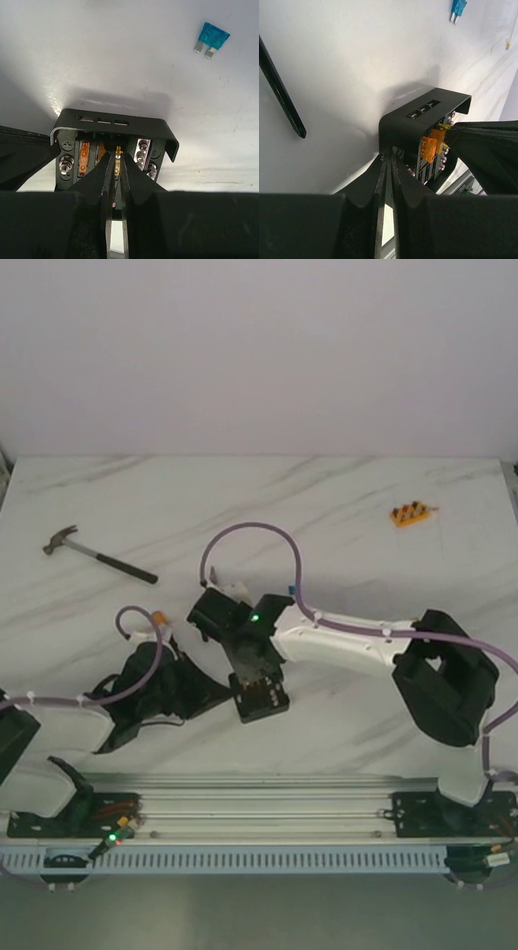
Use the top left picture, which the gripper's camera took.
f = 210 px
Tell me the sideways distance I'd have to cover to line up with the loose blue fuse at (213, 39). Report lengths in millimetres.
68 millimetres right
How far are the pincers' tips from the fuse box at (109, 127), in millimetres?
21 millimetres
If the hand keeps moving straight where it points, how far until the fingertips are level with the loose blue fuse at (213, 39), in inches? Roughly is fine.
2 inches
